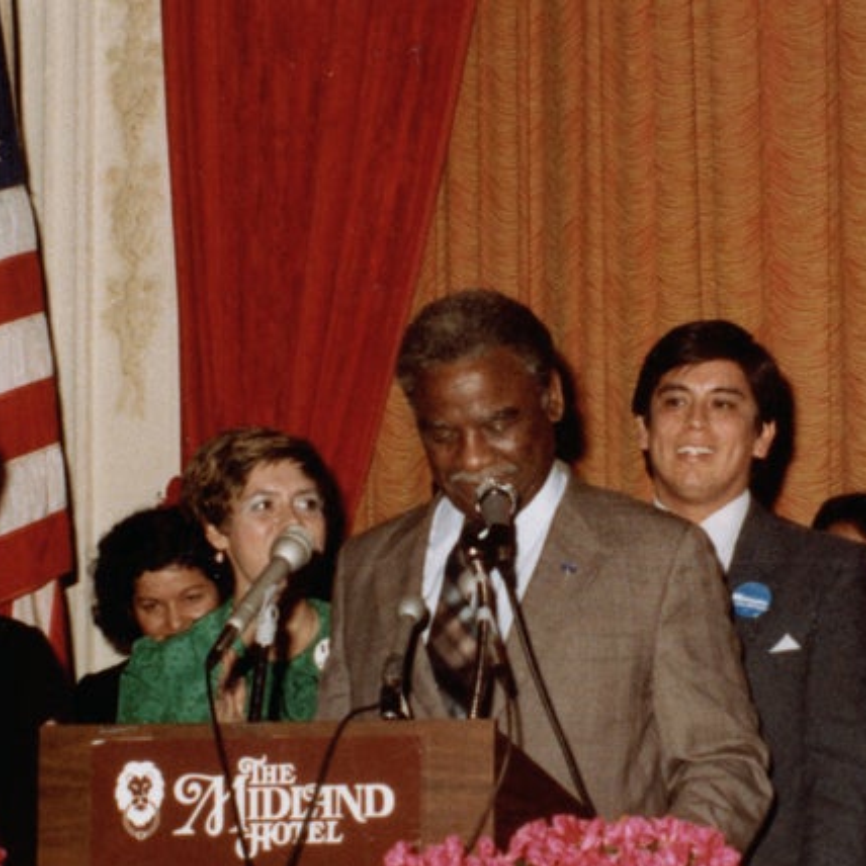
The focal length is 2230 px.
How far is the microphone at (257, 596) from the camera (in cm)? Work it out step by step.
Opposite edges: (305, 530), (214, 665)
True size across the view ≈ 18.1 cm
Apparent size = √((305 - 214)² + (665 - 530)²) = 163 px
Distance from the camera = focal length · true size / apparent size = 2230 · 18.1 / 163 = 247.6 cm
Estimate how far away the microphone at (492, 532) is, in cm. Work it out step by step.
Opposite edges: (493, 481), (495, 570)
True size across the view ≈ 10.1 cm
Apparent size = √((495 - 493)² + (570 - 481)²) = 89 px
Distance from the camera = focal length · true size / apparent size = 2230 · 10.1 / 89 = 253.1 cm
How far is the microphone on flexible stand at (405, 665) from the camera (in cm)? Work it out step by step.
Opposite edges: (415, 596), (392, 719)
True size across the view ≈ 14.3 cm
Apparent size = √((415 - 392)² + (719 - 596)²) = 125 px
Distance from the camera = focal length · true size / apparent size = 2230 · 14.3 / 125 = 255.1 cm
